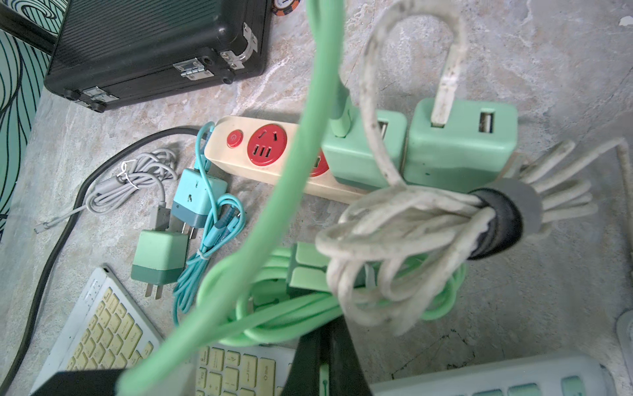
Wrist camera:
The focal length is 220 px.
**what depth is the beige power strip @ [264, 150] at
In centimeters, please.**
Roughly 18.8 centimeters.

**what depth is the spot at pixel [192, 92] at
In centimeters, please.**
Roughly 28.1 centimeters.

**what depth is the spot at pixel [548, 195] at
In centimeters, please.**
Roughly 10.3 centimeters.

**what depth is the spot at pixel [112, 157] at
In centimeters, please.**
Roughly 29.6 centimeters.

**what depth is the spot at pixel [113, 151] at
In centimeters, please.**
Roughly 30.9 centimeters.

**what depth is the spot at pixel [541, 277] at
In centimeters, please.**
Roughly 13.9 centimeters.

